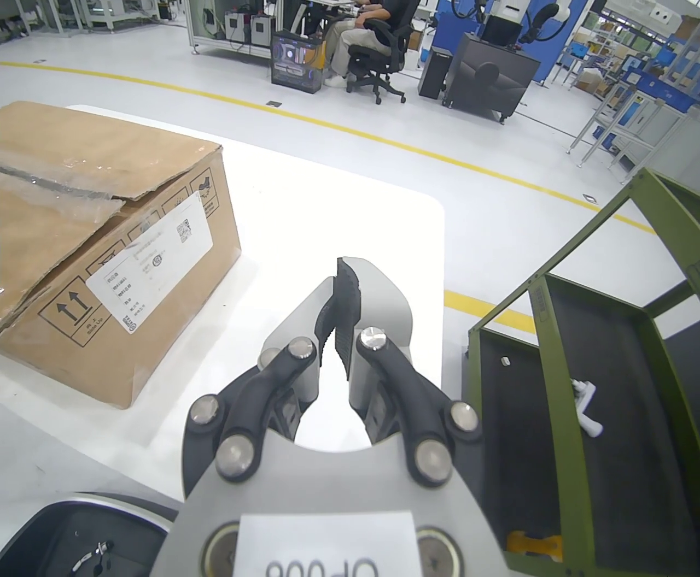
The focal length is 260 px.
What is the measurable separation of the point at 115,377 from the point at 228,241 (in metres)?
0.188

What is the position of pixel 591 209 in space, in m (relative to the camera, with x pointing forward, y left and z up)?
(2.021, -2.082, 0.580)

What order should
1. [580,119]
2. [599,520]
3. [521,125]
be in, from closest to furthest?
1. [599,520]
2. [521,125]
3. [580,119]

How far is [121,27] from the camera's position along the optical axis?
122.36 inches

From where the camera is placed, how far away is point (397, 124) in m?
2.340

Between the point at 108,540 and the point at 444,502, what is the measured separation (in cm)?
70.1

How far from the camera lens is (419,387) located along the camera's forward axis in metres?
0.072

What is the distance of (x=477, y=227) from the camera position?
5.262 feet

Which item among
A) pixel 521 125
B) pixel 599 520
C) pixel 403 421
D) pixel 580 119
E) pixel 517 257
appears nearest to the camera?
pixel 403 421

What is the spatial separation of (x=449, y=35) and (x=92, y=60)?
4188 millimetres

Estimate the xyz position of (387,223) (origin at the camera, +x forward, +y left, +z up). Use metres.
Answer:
(0.491, -0.087, 0.104)

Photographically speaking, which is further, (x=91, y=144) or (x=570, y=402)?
(x=570, y=402)

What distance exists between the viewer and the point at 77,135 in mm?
245

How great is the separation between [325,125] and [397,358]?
7.842 ft

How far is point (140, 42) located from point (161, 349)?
14.389 feet

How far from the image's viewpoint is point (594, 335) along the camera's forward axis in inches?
24.97

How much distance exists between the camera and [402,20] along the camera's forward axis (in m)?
2.191

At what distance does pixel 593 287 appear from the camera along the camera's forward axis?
4.739ft

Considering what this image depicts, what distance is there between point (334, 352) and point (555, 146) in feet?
12.382

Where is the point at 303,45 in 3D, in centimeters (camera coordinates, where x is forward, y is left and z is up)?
(226.8, 32.6, 212.2)

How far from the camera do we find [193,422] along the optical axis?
2.61 inches

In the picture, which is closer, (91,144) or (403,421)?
(403,421)

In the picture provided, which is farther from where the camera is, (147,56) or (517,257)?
(147,56)
